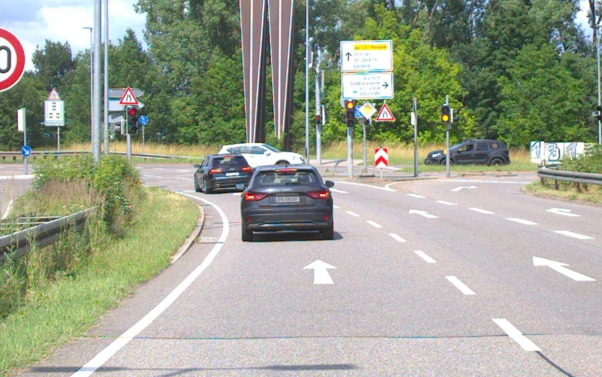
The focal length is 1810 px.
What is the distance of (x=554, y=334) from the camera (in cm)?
1582

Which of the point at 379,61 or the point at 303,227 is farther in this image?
the point at 379,61

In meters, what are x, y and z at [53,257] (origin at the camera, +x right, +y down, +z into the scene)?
(-2.76, 0.77, 20.18)

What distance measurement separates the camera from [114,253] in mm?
26282

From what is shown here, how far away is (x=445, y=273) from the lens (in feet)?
78.0

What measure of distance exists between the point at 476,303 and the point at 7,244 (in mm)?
5063

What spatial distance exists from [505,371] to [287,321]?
4.42 metres

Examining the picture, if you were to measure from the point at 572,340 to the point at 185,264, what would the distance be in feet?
37.5

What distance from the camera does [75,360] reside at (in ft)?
46.1

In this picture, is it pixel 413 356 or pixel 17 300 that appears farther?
pixel 17 300

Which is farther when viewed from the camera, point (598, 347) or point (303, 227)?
point (303, 227)

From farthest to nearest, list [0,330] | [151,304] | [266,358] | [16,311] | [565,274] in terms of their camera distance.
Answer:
[565,274] → [151,304] → [16,311] → [0,330] → [266,358]

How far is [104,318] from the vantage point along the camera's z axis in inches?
668

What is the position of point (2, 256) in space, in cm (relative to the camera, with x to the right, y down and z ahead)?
(-278, 63, 1693)

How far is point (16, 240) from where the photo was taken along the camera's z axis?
18863 millimetres

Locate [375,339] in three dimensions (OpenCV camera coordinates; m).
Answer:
(0.64, 1.29, 15.55)

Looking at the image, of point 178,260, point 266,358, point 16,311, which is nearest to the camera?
point 266,358

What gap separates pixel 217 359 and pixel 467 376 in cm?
224

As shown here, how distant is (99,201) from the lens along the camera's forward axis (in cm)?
2843

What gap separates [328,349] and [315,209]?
58.3 ft

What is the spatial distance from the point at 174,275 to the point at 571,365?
10998 mm

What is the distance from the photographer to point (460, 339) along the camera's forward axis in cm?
1555

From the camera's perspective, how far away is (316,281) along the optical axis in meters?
22.8
